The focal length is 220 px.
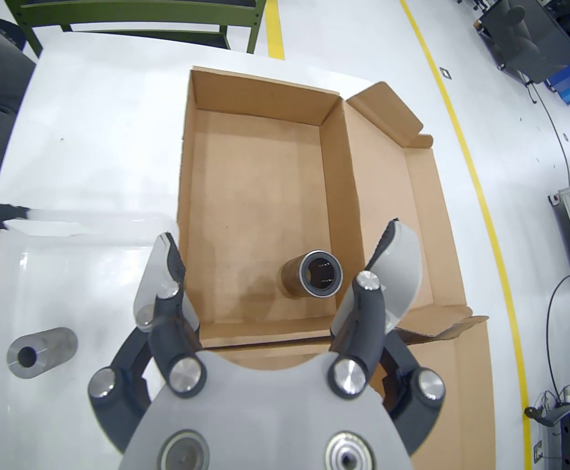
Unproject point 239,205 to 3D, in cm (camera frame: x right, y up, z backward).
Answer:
(-6.5, 4.0, -30.2)

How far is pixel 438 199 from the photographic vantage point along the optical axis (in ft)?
1.38

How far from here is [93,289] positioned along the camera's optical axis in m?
0.24

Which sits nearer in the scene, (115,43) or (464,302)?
(115,43)

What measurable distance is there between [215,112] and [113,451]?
1.452ft

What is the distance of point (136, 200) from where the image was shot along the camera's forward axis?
0.27 metres

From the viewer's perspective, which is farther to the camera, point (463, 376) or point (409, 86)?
point (409, 86)

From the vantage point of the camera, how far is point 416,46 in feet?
5.50

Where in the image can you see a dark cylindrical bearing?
[311,279]

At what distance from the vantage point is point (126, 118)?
28.4 centimetres

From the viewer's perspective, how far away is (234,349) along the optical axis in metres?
0.21

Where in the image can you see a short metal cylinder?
(40, 353)

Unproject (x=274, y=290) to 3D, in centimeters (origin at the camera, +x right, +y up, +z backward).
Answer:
(-1.7, -7.4, -29.2)

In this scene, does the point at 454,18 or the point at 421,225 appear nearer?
the point at 421,225

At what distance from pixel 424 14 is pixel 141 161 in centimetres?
309.9

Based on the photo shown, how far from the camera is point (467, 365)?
361 mm

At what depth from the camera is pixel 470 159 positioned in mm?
1528

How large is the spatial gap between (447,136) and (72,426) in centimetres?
208.0

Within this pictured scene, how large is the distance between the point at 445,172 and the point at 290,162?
1.50 metres
